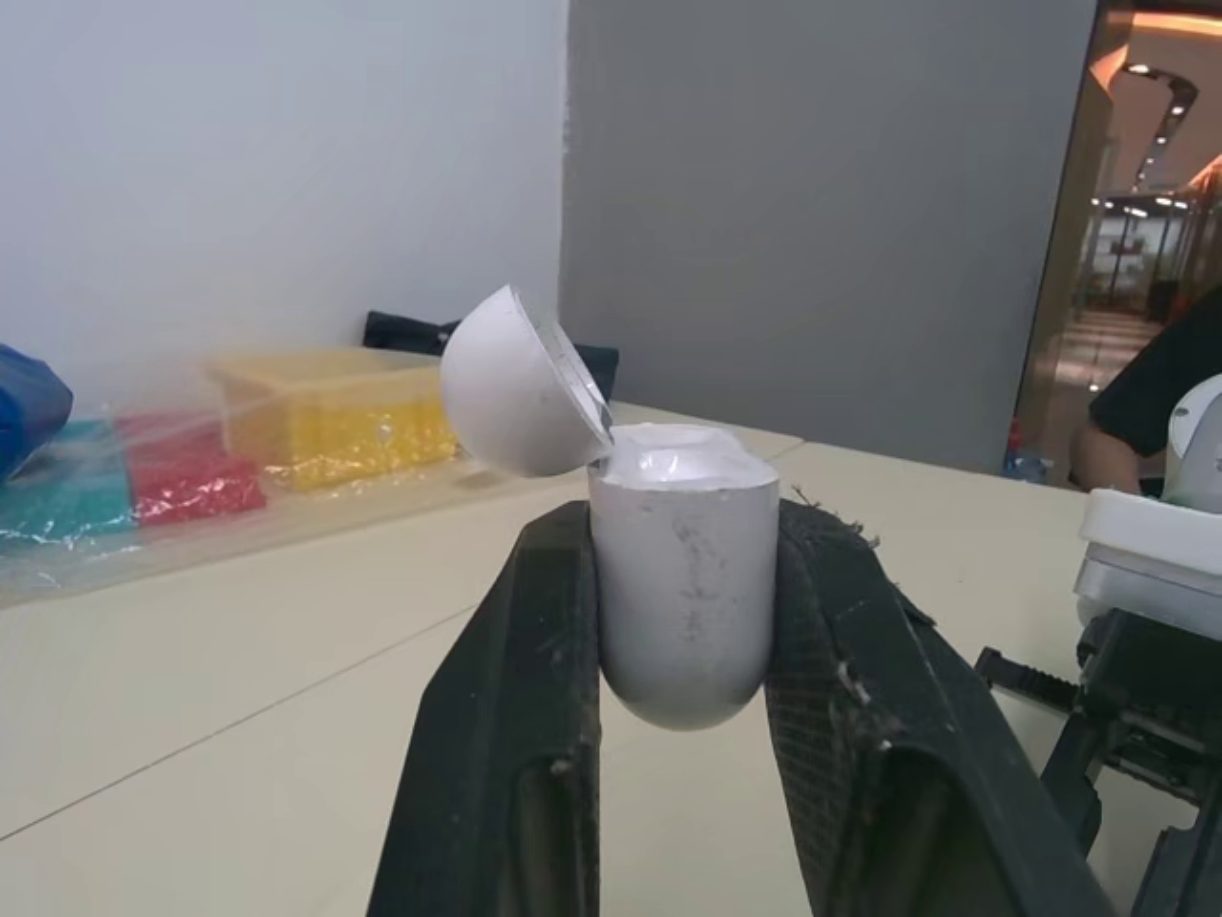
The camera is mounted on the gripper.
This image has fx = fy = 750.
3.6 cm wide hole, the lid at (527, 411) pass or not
yep
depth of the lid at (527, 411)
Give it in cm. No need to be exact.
8 cm
